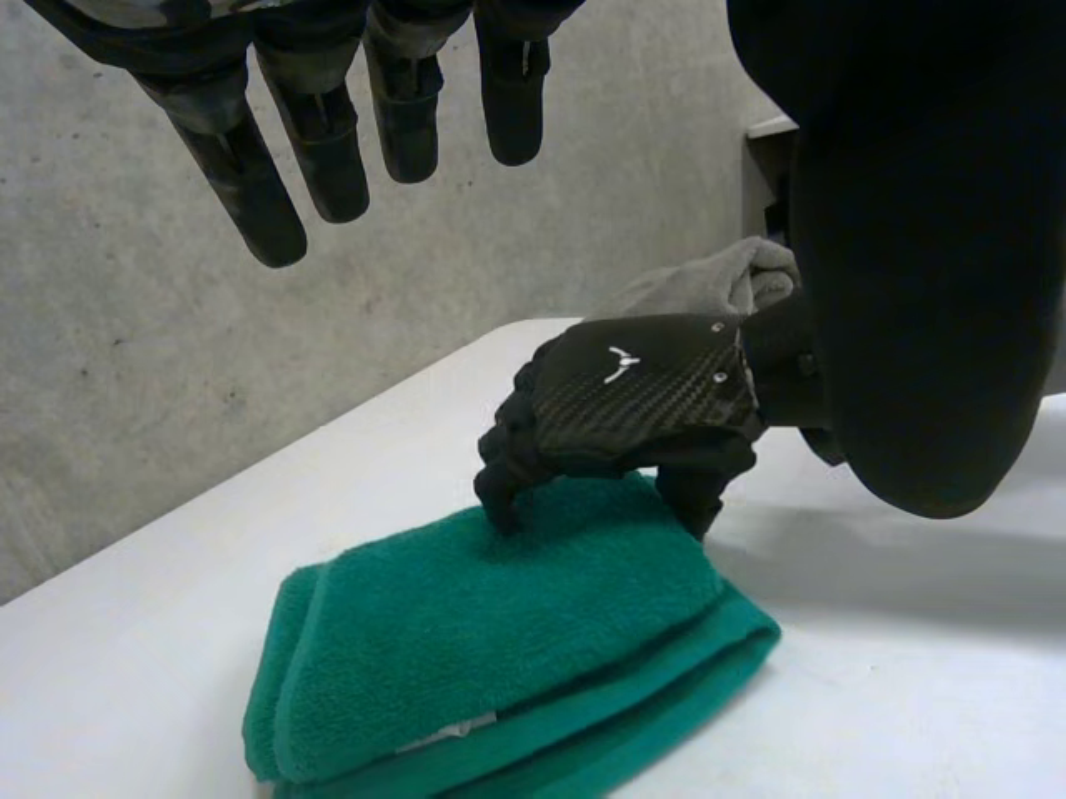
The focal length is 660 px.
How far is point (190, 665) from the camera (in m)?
0.390
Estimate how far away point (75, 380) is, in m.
0.575
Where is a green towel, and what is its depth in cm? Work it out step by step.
Pixel: (590, 628)
Edge pixels: (245, 742), (731, 589)
Size in the image = √((731 - 245)² + (742 - 589)²) = 510 px
Physical size ≈ 22.4 cm
Depth = focal length × physical size / size in the image = 660 × 22.4 / 510 = 29.0 cm
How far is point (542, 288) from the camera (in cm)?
105.7
